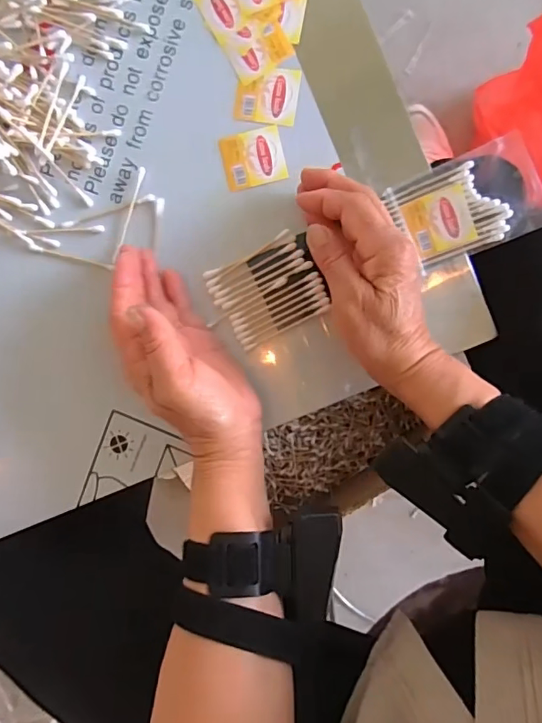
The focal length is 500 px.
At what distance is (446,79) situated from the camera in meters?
0.76

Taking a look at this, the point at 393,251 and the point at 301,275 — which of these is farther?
the point at 301,275

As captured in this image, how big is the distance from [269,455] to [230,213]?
500 millimetres

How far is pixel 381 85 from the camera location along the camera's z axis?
0.34 m

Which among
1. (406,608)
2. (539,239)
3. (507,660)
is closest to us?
(507,660)

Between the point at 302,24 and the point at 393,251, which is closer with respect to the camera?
the point at 393,251

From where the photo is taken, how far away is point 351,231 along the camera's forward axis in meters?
0.30

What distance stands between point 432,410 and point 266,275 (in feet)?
0.50

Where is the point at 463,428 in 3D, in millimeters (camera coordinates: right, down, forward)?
(109, 38, 282)

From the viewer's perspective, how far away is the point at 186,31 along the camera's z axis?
354 millimetres

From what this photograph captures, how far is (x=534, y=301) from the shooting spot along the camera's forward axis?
0.33 metres

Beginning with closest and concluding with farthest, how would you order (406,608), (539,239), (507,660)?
(507,660)
(539,239)
(406,608)

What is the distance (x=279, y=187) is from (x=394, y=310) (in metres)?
0.14

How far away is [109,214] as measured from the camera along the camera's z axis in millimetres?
373

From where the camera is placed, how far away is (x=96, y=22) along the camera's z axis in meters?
0.36

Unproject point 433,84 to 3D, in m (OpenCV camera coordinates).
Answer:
(0.257, -0.438, 0.765)

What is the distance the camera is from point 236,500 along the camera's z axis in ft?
1.01

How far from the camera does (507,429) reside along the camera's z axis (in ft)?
0.90

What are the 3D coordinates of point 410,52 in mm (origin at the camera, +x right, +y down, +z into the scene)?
(220, -488, 765)

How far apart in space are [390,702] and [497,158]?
1.146ft

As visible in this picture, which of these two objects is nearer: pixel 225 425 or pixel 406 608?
pixel 225 425

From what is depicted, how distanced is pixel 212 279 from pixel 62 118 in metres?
0.16

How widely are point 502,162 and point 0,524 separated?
1.520 feet
